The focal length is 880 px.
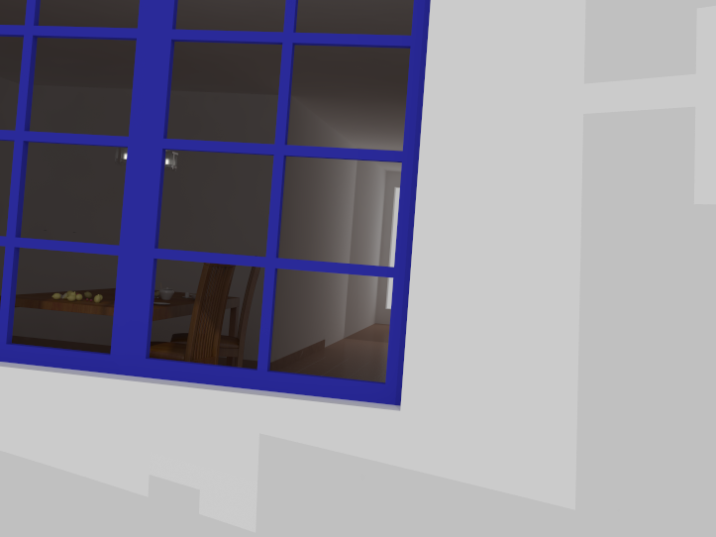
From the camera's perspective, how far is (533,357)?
94.4 inches

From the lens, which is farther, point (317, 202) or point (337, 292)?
point (337, 292)

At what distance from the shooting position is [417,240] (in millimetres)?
2446

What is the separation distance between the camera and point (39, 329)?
824cm

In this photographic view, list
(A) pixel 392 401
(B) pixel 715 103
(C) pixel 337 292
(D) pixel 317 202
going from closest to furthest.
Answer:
1. (B) pixel 715 103
2. (A) pixel 392 401
3. (D) pixel 317 202
4. (C) pixel 337 292

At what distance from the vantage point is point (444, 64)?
7.97 feet

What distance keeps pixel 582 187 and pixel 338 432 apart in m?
0.95

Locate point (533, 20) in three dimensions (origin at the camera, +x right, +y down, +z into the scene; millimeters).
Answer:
(479, -678, 2391)

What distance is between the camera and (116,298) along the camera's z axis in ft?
8.78

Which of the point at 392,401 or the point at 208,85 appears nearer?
the point at 392,401

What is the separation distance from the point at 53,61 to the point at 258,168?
1.97m

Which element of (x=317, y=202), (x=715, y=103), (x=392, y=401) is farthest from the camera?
(x=317, y=202)

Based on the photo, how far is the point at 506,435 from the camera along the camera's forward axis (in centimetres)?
241

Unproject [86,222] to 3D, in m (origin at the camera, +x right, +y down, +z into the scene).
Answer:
(-2.55, -0.43, 8.15)

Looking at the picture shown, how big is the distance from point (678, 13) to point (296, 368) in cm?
640

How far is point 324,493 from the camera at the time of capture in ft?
8.17

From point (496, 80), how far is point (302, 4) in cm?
271

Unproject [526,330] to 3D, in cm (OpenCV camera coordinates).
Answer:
(45, 17, 240)

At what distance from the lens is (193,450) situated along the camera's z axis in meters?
2.55

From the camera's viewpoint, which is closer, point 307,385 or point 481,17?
point 481,17

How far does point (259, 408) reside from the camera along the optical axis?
252 centimetres

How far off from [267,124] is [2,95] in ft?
8.22

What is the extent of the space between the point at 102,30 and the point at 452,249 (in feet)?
4.22
